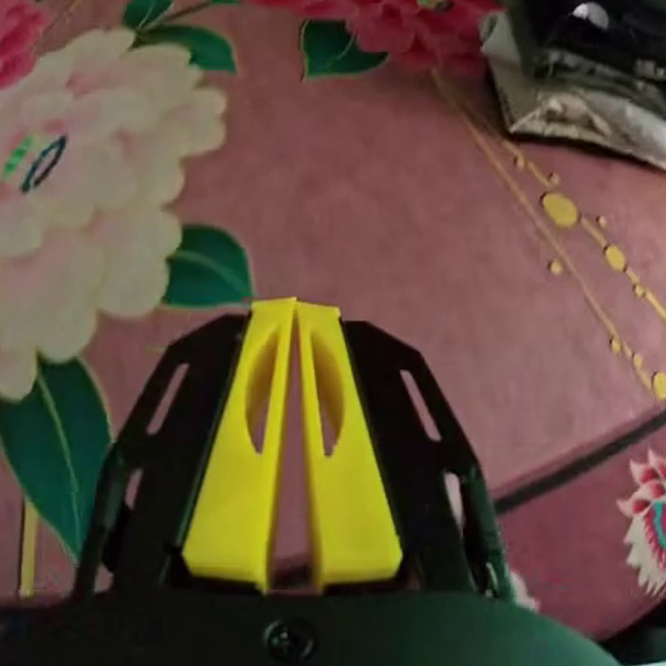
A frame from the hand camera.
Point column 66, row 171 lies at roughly 46 centimeters from the camera.
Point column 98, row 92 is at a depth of 51 centimeters.
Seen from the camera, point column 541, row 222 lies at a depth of 49 centimeters.
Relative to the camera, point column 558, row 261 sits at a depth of 48 centimeters.
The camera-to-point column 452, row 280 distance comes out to 45 centimeters.
